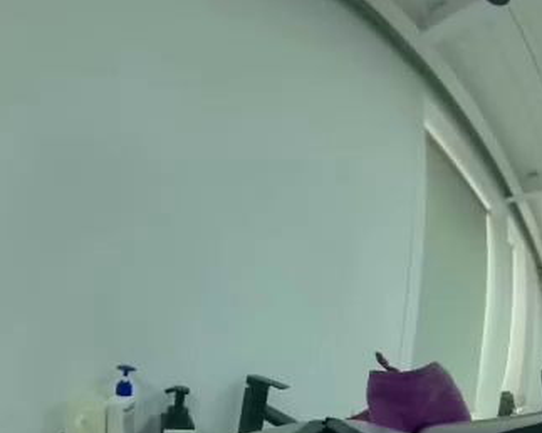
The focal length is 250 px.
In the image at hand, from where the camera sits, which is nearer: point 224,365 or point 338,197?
point 224,365

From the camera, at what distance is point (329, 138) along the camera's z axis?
89.2 centimetres

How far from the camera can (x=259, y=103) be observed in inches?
31.15

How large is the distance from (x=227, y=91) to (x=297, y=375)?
2.723ft

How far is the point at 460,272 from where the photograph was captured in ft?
4.817

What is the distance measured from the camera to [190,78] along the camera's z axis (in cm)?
70.8

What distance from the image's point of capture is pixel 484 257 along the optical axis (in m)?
1.806

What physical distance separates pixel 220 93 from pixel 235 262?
481 millimetres

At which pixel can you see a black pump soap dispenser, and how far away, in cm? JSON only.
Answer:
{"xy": [178, 417], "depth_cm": 40.5}

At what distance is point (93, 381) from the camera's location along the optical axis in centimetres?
40.0

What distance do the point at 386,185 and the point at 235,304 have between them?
0.764 m

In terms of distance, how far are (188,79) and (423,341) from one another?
1.510 meters

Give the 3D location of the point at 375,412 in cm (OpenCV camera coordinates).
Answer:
(5.9, 11.2, 10.9)

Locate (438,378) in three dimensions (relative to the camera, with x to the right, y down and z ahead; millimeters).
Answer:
(100, 92, 108)

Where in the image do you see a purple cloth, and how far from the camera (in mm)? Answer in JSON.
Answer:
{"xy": [413, 395], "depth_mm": 105}

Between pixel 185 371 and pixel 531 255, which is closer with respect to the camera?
pixel 185 371

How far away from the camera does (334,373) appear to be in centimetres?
64.7

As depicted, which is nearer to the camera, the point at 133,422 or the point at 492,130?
the point at 133,422

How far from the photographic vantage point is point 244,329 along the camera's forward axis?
0.576 meters
